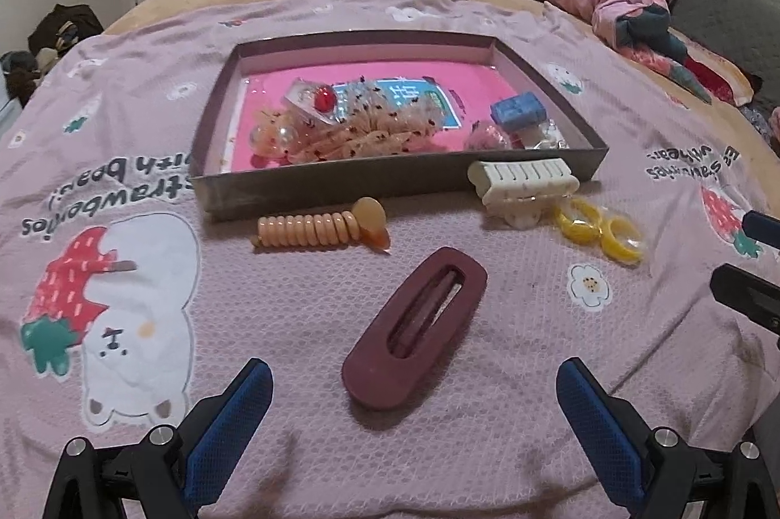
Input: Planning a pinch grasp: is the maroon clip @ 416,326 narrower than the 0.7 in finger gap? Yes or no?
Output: no
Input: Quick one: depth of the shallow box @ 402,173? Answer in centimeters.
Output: 21 cm
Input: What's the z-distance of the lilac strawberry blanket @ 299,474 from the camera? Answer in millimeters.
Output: 123 mm
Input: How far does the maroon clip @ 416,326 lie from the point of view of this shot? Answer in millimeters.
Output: 156 mm
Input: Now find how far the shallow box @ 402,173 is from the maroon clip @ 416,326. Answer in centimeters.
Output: 10 cm
